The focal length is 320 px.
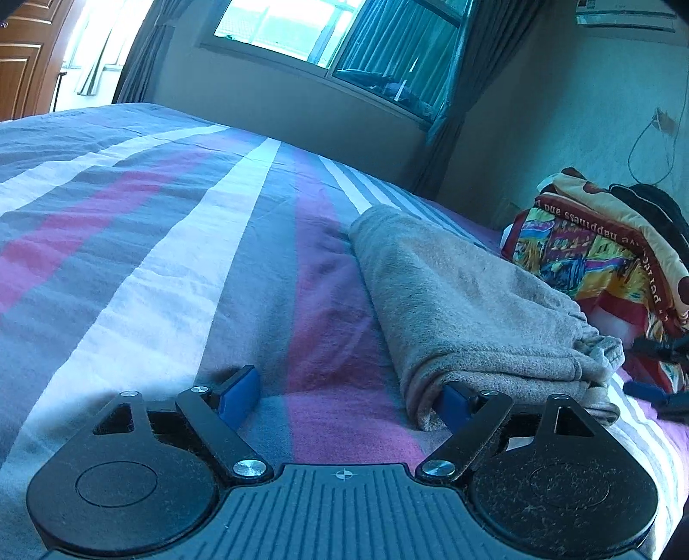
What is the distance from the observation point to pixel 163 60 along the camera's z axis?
4.015ft

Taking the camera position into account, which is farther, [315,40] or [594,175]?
[315,40]

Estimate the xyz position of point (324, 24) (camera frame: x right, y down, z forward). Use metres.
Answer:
(-0.142, -1.748, 1.588)

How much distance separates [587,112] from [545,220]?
1.04 meters

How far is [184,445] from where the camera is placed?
0.08m

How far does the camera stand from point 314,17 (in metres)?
1.54

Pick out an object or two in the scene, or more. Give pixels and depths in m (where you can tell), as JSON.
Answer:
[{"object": "grey pants", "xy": [465, 310]}, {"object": "window", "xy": [327, 34]}, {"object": "striped bed sheet", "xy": [172, 275]}, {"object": "colourful folded blanket", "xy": [603, 254], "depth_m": 0.705}]

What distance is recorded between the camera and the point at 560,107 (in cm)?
138.3

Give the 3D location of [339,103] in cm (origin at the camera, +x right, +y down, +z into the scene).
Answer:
(-3.5, -110.4, 170.2)

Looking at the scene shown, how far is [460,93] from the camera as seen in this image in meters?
1.72

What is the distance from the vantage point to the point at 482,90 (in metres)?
1.71

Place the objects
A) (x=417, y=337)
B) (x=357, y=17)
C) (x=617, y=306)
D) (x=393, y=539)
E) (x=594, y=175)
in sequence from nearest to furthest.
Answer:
1. (x=393, y=539)
2. (x=417, y=337)
3. (x=617, y=306)
4. (x=594, y=175)
5. (x=357, y=17)

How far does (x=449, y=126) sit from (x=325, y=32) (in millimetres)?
1058

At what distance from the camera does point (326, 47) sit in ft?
5.49

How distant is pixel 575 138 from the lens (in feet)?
4.29

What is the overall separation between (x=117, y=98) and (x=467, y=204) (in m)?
2.39

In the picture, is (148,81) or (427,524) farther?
(148,81)

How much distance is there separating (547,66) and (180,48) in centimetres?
230.7
